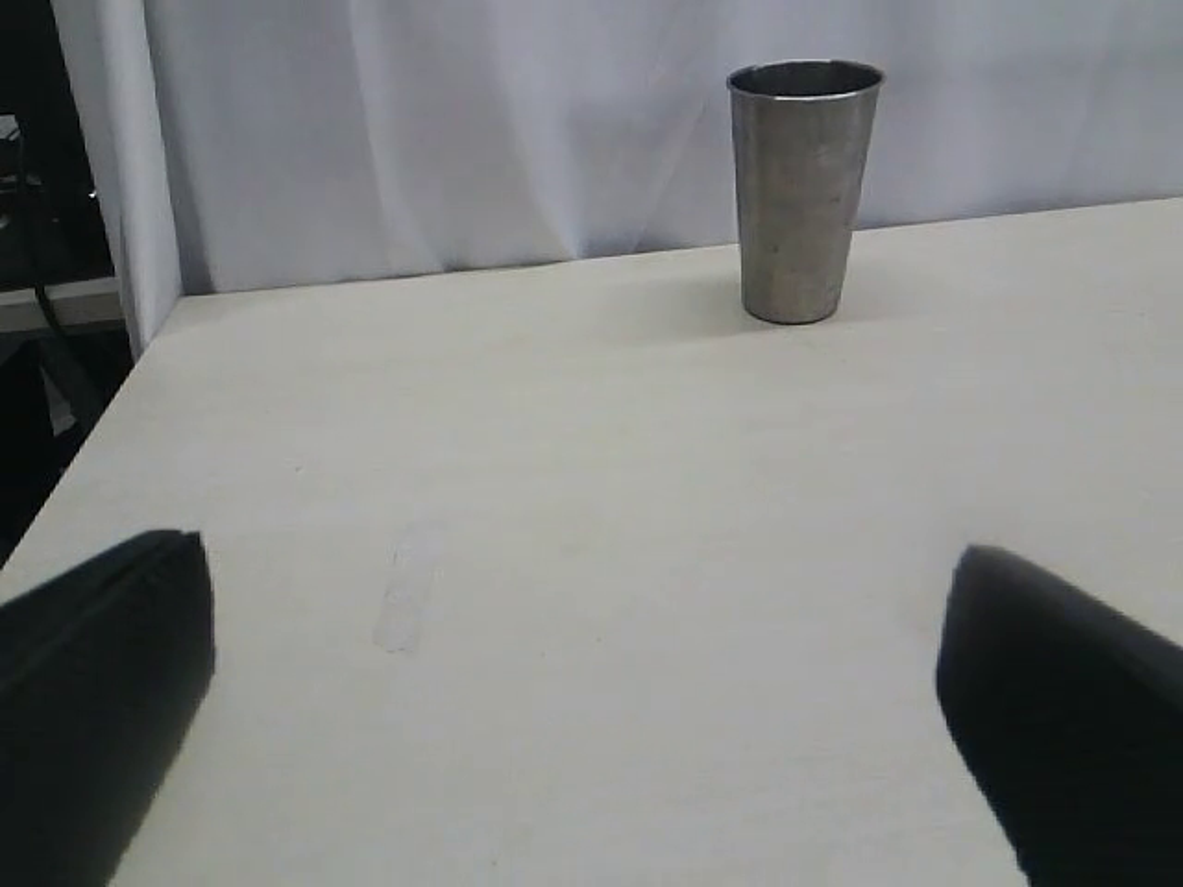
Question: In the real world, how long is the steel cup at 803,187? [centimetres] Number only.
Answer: 15.9

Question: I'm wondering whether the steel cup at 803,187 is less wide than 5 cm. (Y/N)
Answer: N

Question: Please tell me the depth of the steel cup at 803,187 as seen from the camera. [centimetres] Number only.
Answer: 51.2

